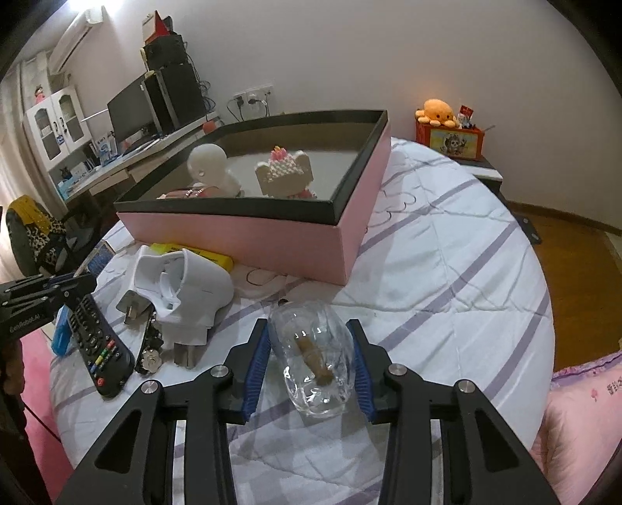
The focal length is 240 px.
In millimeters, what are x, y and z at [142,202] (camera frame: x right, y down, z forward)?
(-154, -60, 183)

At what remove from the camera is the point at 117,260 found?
0.23m

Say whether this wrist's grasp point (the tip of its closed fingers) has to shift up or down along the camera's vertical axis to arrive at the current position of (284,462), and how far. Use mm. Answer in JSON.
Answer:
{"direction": "down", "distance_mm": 51}

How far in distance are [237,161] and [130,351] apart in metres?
0.31

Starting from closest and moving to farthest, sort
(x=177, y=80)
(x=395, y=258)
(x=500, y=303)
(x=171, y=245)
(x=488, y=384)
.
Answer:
(x=488, y=384) → (x=500, y=303) → (x=395, y=258) → (x=171, y=245) → (x=177, y=80)

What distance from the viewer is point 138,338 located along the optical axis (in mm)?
144

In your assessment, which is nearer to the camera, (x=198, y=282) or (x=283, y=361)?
(x=283, y=361)

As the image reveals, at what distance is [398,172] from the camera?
0.766 ft

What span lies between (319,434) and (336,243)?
9.5 cm

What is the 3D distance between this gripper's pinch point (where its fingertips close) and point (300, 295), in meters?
0.03

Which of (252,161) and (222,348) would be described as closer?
(222,348)

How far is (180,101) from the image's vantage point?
0.89m

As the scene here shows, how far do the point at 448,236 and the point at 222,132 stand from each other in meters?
0.38

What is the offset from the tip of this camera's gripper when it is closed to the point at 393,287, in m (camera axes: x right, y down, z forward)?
(0.051, -0.024, 0.009)

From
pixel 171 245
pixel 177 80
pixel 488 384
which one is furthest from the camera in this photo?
pixel 177 80

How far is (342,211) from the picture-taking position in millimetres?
123

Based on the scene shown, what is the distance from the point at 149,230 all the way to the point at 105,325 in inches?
4.29

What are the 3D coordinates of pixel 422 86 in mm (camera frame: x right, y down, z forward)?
(589, -912, 852)

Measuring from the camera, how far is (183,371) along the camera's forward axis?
4.80 inches

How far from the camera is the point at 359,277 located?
148mm

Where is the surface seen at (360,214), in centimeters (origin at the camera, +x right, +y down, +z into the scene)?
(3.7, -3.5, 15.7)

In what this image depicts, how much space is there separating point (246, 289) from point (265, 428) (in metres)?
0.09

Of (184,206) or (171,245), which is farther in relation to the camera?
(171,245)

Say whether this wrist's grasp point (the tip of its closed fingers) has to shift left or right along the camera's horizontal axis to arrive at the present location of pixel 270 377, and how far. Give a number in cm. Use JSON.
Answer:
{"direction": "left", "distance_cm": 1.9}

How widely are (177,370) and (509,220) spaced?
28.7 cm

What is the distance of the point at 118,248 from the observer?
0.25 meters

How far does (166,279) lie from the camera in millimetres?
126
